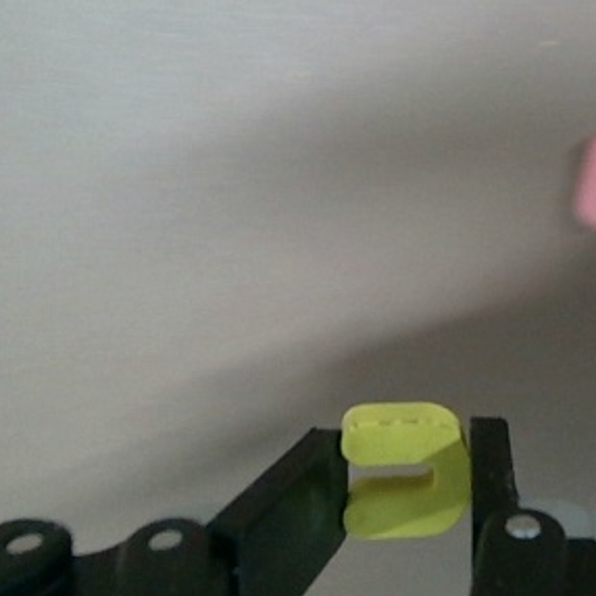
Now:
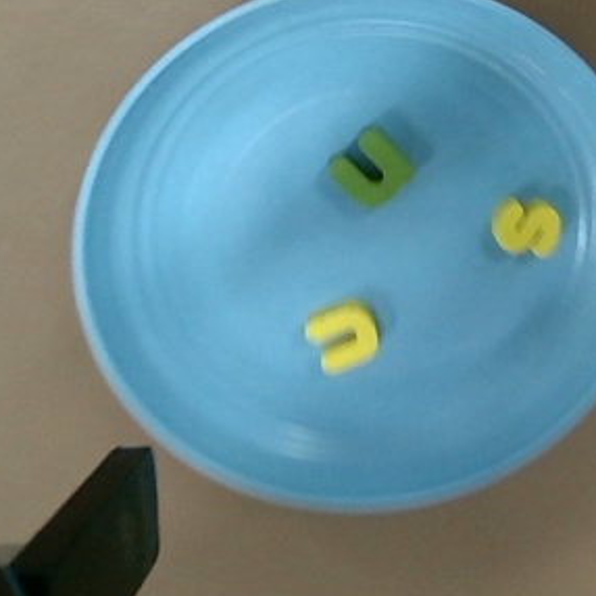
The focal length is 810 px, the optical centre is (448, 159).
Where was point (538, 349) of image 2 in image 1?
out of view
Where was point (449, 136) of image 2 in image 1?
out of view
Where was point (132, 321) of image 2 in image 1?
out of view
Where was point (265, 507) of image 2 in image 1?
out of view
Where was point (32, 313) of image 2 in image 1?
out of view
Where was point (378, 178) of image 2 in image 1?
out of view
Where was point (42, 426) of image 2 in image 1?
out of view
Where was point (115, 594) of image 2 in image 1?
on the gripper
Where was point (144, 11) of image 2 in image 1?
out of view
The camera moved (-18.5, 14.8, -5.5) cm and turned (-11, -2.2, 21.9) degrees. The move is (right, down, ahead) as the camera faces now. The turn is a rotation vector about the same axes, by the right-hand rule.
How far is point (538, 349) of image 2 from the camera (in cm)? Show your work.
In image 1: out of view, so can't triangulate
Depth by eye ≈ 31.2 cm
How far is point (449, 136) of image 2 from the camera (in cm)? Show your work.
In image 1: out of view, so can't triangulate
Depth by eye ≈ 28.7 cm
